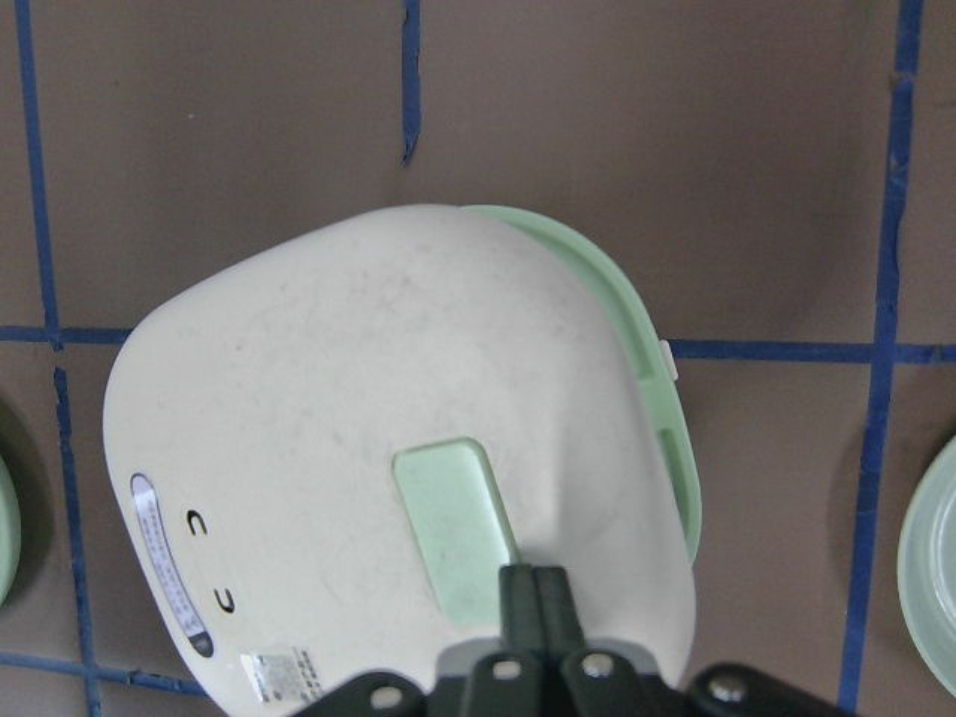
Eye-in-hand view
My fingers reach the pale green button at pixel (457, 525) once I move 0.019 metres to the left, 0.012 metres up and 0.027 metres forward.
